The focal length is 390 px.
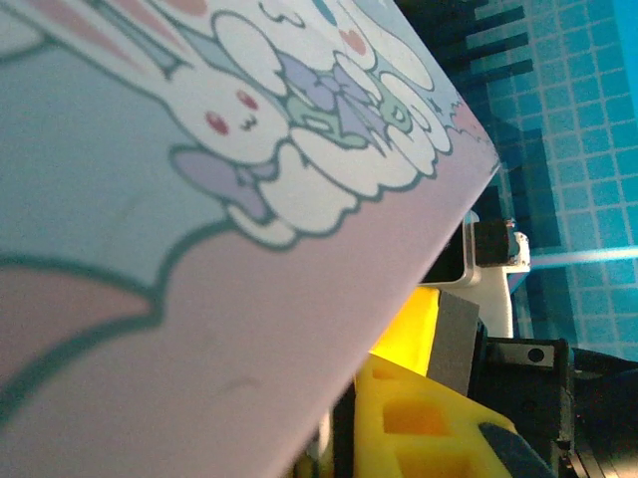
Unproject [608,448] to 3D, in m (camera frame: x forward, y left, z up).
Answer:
(0.172, -0.130, -0.094)

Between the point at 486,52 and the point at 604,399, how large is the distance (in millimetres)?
566

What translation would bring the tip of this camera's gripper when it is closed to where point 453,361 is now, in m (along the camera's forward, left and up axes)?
(0.036, -0.043, -0.007)

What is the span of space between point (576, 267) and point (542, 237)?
0.058 m

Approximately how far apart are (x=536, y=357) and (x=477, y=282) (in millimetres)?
45

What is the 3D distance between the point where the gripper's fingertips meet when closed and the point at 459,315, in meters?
0.065

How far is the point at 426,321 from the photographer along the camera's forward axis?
0.117 meters

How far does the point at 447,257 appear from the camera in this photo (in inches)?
7.55

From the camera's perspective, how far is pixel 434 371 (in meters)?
0.117

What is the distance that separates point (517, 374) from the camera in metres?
0.152

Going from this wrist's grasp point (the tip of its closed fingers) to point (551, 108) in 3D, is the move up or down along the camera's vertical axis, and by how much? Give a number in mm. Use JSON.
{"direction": "up", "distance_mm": 223}

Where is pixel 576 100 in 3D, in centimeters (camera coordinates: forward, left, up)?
(54.2, -36.4, 19.6)

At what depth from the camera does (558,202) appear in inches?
21.31

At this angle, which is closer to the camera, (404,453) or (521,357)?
(404,453)

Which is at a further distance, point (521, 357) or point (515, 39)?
point (515, 39)

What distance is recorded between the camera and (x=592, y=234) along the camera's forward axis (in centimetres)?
52.2

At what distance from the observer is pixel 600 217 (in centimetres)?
52.0

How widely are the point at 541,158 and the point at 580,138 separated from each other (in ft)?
0.178

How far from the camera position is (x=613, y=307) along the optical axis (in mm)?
506

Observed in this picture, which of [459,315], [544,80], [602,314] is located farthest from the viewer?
[544,80]

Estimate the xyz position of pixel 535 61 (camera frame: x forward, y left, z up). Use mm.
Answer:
(568, -321, 262)

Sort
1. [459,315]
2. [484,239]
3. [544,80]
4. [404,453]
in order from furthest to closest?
[544,80], [484,239], [459,315], [404,453]

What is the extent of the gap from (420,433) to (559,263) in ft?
1.864

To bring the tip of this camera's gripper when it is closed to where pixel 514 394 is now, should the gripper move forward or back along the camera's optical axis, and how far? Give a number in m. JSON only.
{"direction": "forward", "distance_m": 0.052}

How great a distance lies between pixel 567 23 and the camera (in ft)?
1.819

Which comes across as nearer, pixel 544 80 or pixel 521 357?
pixel 521 357
